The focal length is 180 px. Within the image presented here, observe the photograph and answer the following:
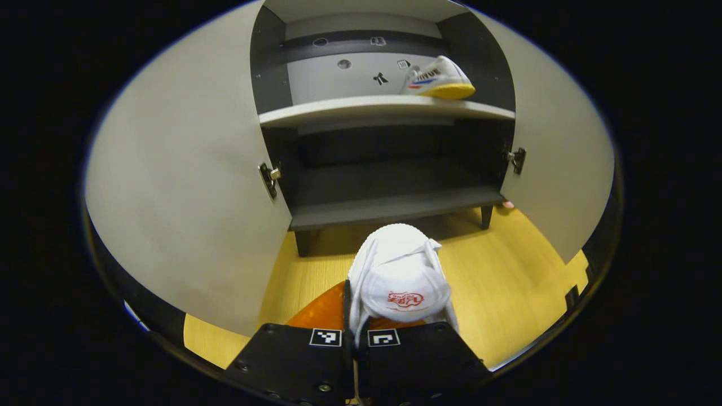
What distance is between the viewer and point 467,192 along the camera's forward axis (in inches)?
13.28

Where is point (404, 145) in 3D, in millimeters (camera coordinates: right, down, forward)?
(131, -199, 495)

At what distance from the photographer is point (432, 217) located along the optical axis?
45.1 centimetres

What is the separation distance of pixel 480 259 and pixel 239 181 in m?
0.463

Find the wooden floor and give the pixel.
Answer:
(507, 292)

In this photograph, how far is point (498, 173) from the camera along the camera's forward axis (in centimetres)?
31.5

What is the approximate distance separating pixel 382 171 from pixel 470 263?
330 millimetres

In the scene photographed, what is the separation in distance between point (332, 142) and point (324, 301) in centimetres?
46.1

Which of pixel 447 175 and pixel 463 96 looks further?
pixel 447 175

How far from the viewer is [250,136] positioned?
0.201 m

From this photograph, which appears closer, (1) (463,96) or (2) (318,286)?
(1) (463,96)

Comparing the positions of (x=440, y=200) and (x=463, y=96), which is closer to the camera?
(x=463, y=96)

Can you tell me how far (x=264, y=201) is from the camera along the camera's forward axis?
0.246m

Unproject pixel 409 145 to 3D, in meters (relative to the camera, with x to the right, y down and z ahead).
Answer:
(0.149, -0.200, 0.496)

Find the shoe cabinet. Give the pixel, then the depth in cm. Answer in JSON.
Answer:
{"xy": [390, 205], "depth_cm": 33.0}

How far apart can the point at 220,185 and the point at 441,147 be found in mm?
567

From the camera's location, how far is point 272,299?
0.978ft

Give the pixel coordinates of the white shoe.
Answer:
(397, 276)

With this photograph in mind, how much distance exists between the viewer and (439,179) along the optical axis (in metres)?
0.395

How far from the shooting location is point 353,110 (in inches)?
9.81
